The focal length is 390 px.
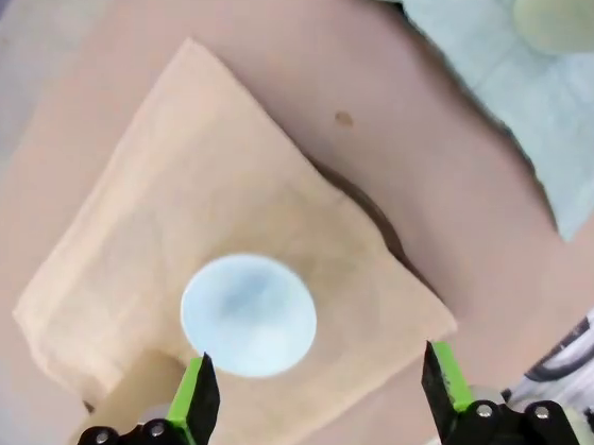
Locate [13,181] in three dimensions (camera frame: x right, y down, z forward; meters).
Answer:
(-0.318, -0.047, 0.348)

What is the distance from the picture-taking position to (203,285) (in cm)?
30.4

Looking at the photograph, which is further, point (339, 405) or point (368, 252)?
point (339, 405)

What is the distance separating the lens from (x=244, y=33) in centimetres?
30.2

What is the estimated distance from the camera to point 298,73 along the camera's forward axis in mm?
309

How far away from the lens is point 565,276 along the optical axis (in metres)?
0.345

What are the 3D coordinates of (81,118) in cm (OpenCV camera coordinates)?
(-21.1, -10.2, 32.7)

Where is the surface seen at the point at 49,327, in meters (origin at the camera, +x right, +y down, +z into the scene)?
(-0.295, 0.124, 0.381)

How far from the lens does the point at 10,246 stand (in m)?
0.370

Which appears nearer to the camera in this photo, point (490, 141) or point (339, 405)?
point (490, 141)

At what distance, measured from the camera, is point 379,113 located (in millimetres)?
314

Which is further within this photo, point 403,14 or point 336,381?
point 336,381

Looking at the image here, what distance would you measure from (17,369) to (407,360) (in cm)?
52.1

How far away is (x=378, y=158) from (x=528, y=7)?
0.193 meters

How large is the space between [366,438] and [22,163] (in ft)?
1.666

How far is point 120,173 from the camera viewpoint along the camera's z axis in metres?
0.339

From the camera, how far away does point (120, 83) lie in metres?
0.317

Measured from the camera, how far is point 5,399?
44.5 centimetres

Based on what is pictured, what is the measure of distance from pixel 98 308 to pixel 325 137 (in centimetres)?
29.5

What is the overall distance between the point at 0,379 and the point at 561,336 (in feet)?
2.564

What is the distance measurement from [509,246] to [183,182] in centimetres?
31.5
